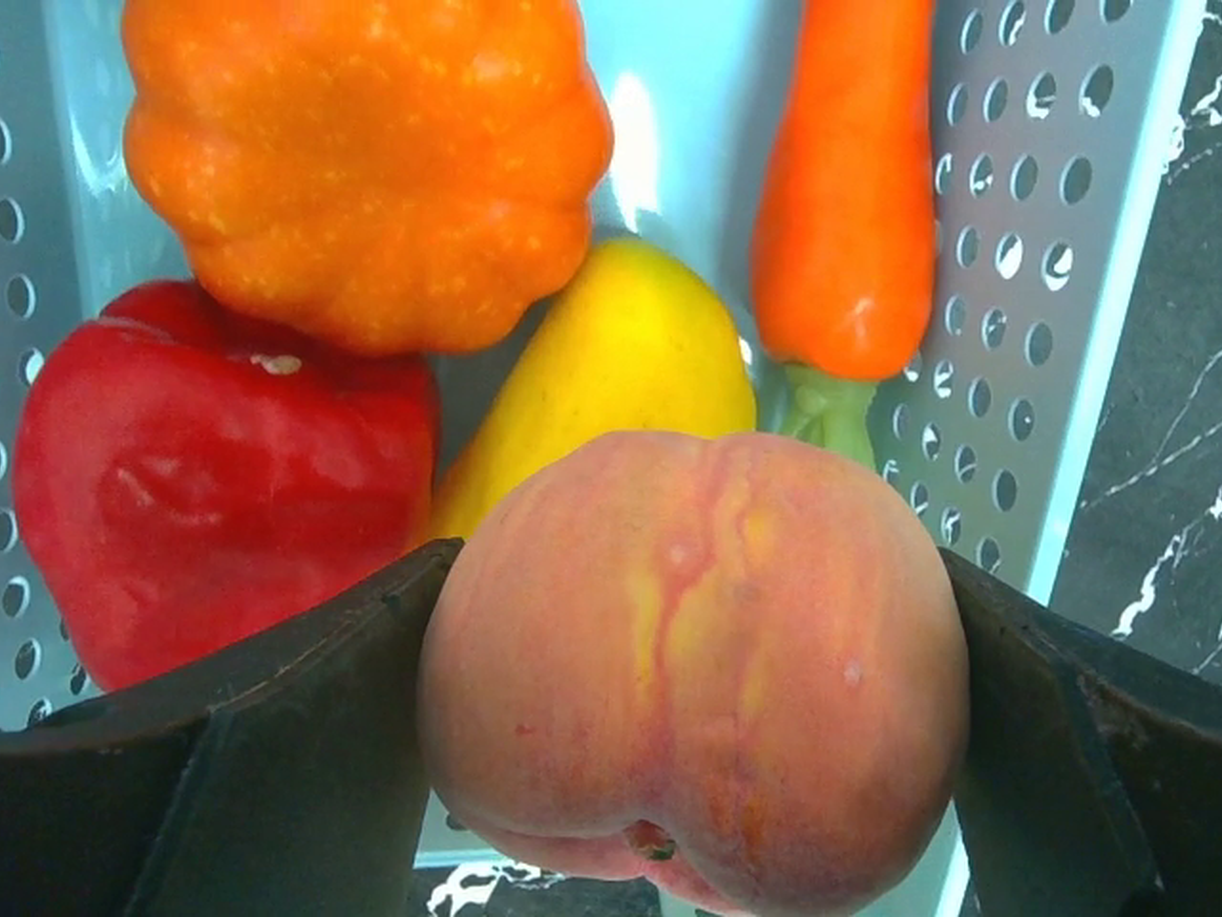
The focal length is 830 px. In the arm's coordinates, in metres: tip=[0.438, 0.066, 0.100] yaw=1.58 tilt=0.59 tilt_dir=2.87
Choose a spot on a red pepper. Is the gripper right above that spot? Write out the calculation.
Red pepper: at (226, 447)
Where the gripper would land: (689, 564)
Error right in the image: about -0.077 m
Error up in the image: about 0.024 m
Image right, in the arm's axes = (cos(yaw), sin(yaw)) = (cos(1.58), sin(1.58)) = (-0.009, 1.000)
Image up, in the arm's axes = (-sin(yaw), cos(yaw)) = (-1.000, -0.009)
Move = error right * image right + error up * image up = -0.077 * (-0.009, 1.000) + 0.024 * (-1.000, -0.009) = (-0.023, -0.077) m
Goal = tip + move = (0.438, 0.066) + (-0.023, -0.077) = (0.415, -0.011) m
Distance to move = sqrt((-0.023)^2 + (-0.077)^2) = 0.080 m
Lined up (within 0.02 m)? 0.080 >= 0.02, so no
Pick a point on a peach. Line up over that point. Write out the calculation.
Peach: at (692, 660)
Where the gripper would land: (689, 564)
Error right in the image: about -0.009 m
Error up in the image: about 0.013 m (measured parallel to the ground, though from here the point appears below the landing spot)
Image right, in the arm's axes = (cos(yaw), sin(yaw)) = (cos(1.58), sin(1.58)) = (-0.009, 1.000)
Image up, in the arm's axes = (-sin(yaw), cos(yaw)) = (-1.000, -0.009)
Move = error right * image right + error up * image up = -0.009 * (-0.009, 1.000) + 0.013 * (-1.000, -0.009) = (-0.013, -0.009) m
Goal = tip + move = (0.438, 0.066) + (-0.013, -0.009) = (0.425, 0.057) m
Distance to move = sqrt((-0.013)^2 + (-0.009)^2) = 0.016 m
Lined up before the move (within 0.02 m)? 0.016 < 0.02, so yes
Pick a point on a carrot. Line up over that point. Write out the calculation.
Carrot: at (844, 237)
Where the gripper would land: (689, 564)
Error right in the image: about 0.041 m
Error up in the image: about 0.056 m
Image right, in the arm's axes = (cos(yaw), sin(yaw)) = (cos(1.58), sin(1.58)) = (-0.009, 1.000)
Image up, in the arm's axes = (-sin(yaw), cos(yaw)) = (-1.000, -0.009)
Move = error right * image right + error up * image up = 0.041 * (-0.009, 1.000) + 0.056 * (-1.000, -0.009) = (-0.056, 0.040) m
Goal = tip + move = (0.438, 0.066) + (-0.056, 0.040) = (0.382, 0.106) m
Distance to move = sqrt((-0.056)^2 + 0.040^2) = 0.069 m
Lined up before the move (within 0.02 m)? 0.069 >= 0.02, so no
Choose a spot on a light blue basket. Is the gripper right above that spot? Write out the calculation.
Light blue basket: at (1058, 81)
Where the gripper would land: (689, 564)
Error right in the image: about 0.072 m
Error up in the image: about 0.084 m
Image right, in the arm's axes = (cos(yaw), sin(yaw)) = (cos(1.58), sin(1.58)) = (-0.009, 1.000)
Image up, in the arm's axes = (-sin(yaw), cos(yaw)) = (-1.000, -0.009)
Move = error right * image right + error up * image up = 0.072 * (-0.009, 1.000) + 0.084 * (-1.000, -0.009) = (-0.085, 0.071) m
Goal = tip + move = (0.438, 0.066) + (-0.085, 0.071) = (0.353, 0.137) m
Distance to move = sqrt((-0.085)^2 + 0.071^2) = 0.111 m
Lined up (within 0.02 m)? 0.111 >= 0.02, so no
